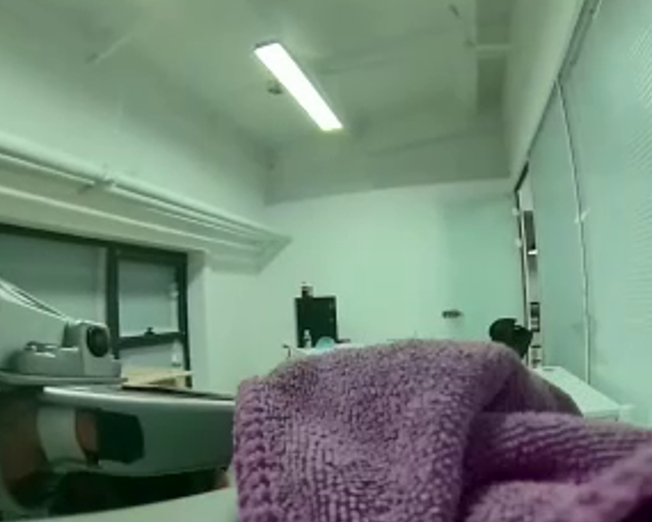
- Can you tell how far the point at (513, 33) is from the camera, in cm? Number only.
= 233.3
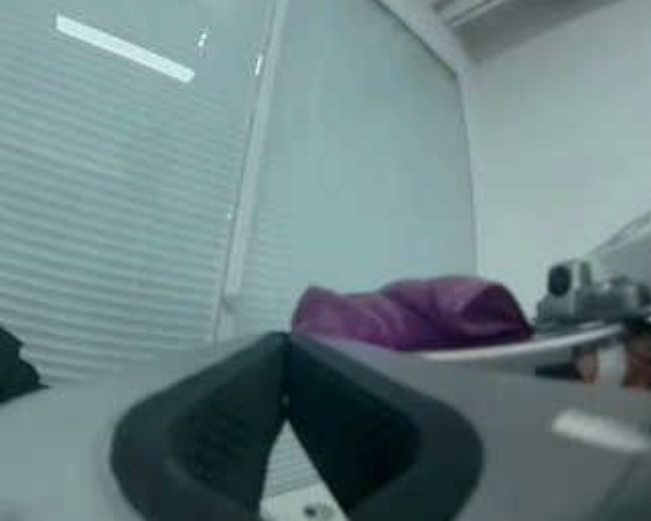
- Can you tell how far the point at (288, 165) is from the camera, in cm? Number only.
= 68.7
